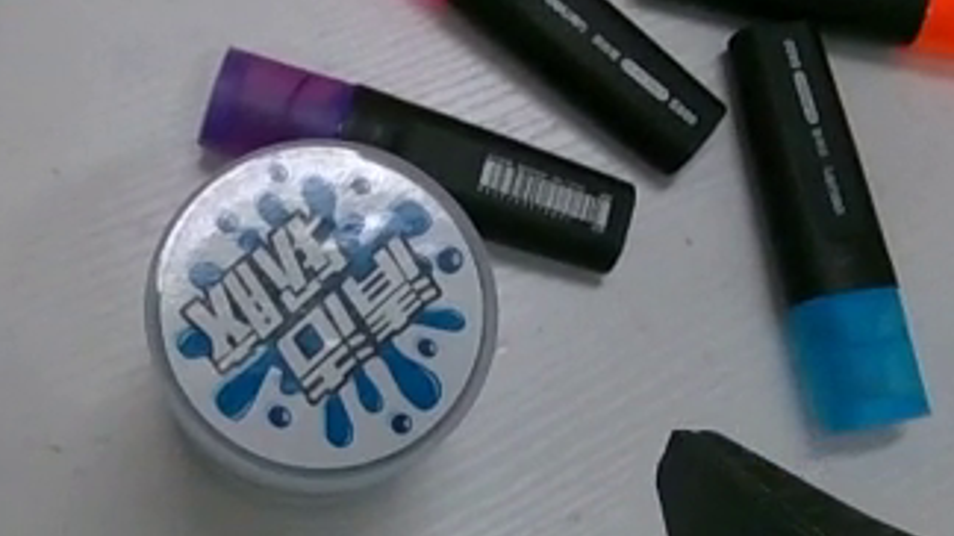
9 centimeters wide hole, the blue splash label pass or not yep
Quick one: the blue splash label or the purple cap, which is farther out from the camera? Seen from the camera, of the purple cap and the blue splash label the further one is the purple cap.
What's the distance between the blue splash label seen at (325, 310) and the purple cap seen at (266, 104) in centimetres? The real-world distance between the blue splash label seen at (325, 310) and the purple cap seen at (266, 104) is approximately 8.2 centimeters.
